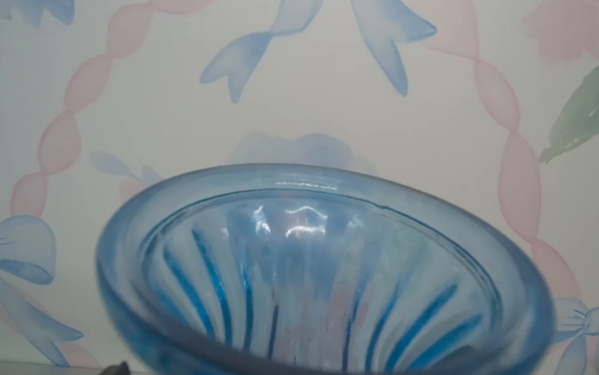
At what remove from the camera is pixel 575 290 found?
0.31 metres

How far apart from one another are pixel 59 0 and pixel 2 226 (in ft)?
0.59

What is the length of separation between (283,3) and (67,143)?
195mm

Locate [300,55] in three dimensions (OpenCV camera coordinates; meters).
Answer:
(0.000, -0.092, 0.252)

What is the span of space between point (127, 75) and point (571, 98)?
341 mm

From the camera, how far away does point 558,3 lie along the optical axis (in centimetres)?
24.9

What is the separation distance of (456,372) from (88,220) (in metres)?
0.29

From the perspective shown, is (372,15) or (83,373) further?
(83,373)

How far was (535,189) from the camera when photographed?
0.29 meters

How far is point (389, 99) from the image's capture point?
263 mm

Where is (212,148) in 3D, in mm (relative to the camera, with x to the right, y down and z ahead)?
(-70, -28, 268)

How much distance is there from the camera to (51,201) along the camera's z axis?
0.904ft

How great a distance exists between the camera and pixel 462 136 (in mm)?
273

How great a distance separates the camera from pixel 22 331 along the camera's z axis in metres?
0.31

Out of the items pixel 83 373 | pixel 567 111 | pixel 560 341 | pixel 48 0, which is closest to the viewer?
pixel 48 0

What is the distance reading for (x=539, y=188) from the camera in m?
0.29

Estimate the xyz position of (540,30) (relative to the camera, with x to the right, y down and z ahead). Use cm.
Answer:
(17.7, -10.8, 25.3)

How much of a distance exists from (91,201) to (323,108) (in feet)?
0.66

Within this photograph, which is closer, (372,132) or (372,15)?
(372,15)

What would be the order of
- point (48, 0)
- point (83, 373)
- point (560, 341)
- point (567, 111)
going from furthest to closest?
1. point (560, 341)
2. point (83, 373)
3. point (567, 111)
4. point (48, 0)

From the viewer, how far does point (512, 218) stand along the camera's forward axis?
29.3cm

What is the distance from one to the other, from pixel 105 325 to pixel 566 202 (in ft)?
1.37
